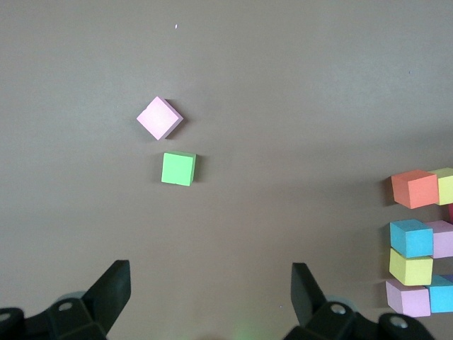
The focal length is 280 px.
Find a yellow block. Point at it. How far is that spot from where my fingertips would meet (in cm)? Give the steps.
Where the fingertips would meet: pixel (211, 276), depth ≈ 16.4 cm
Yellow block: pixel (413, 272), depth ≈ 59.7 cm
Forward = object depth - fingertip depth = 59.7 - 16.4 = 43.3 cm
Right of the fingertips ≈ 41.5 cm
Down from the fingertips ≈ 15.6 cm
Straight-line distance = √(forward² + right² + down²) = √(43.3² + 41.5² + 15.6²) = 62.0 cm
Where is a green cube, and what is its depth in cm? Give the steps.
Location: (178, 169)
Edges: (177, 184), (180, 151)
Apparent size = √((180 - 177)² + (184 - 151)²) = 33 px
Real size ≈ 6.7 cm
Distance from the camera = focal length × real size / apparent size = 280 × 6.7 / 33 = 56.8 cm
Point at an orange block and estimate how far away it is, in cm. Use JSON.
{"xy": [415, 187], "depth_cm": 55.2}
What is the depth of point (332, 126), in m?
0.601
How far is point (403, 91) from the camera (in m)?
0.589
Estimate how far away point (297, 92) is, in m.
0.588
